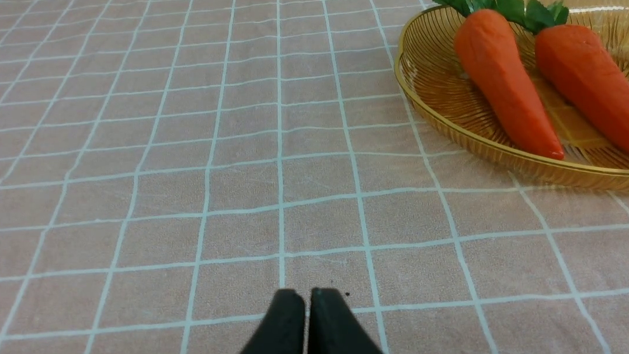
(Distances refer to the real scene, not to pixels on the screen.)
The vector from the spot at 100,294 to the spot at 459,18 has a length of 33.8 cm.
From the viewpoint of this photo, the spot at 459,5 is 42.0 cm away.
The camera's distance to the spot at 497,48 comes out to 36.7 cm.
Between the spot at 298,278 and the spot at 459,18, the more distant from the lens is the spot at 459,18.
From where the picture was taken, the spot at 100,294 is about 27.8 cm away.
The distance between the lens and the spot at 312,63 is 45.5 cm.
The spot at 600,263 has a depth from the camera of 27.3 cm.
The spot at 459,5 and the spot at 298,278 sit about 26.5 cm from each other.
